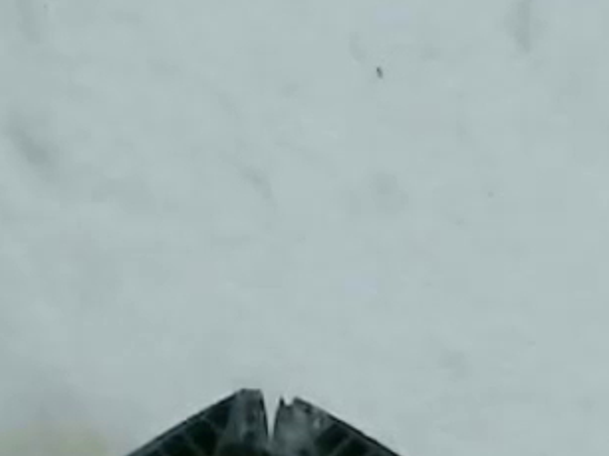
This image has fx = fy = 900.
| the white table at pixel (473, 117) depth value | 10 in. |
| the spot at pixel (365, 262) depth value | 9 in. |
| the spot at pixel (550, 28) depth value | 10 in. |
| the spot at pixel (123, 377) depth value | 8 in. |
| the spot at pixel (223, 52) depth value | 9 in. |
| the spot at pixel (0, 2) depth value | 9 in. |
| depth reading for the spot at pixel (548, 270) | 9 in. |
